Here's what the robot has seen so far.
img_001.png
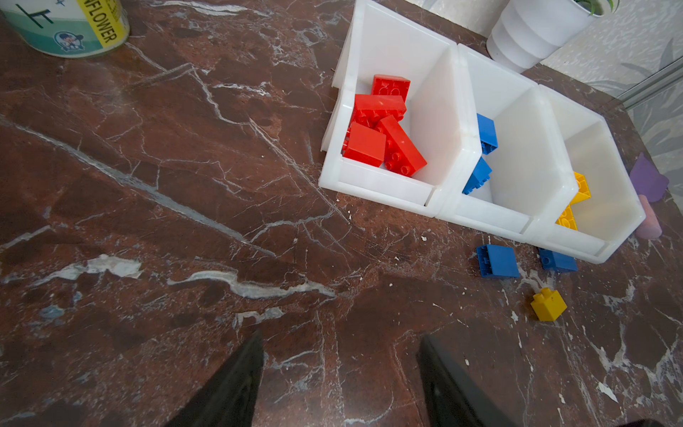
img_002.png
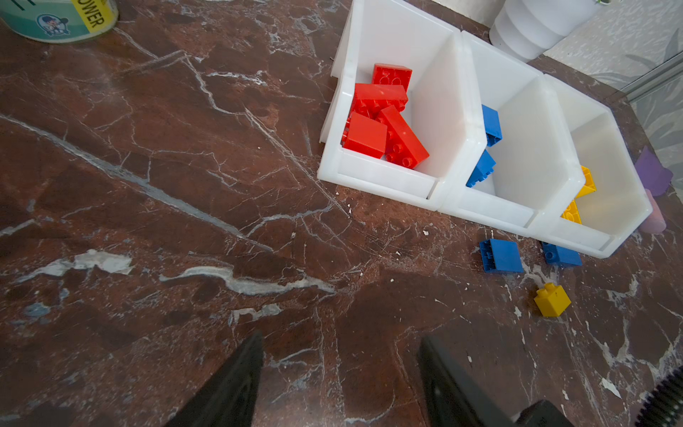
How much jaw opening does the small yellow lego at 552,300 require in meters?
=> 0.035 m.
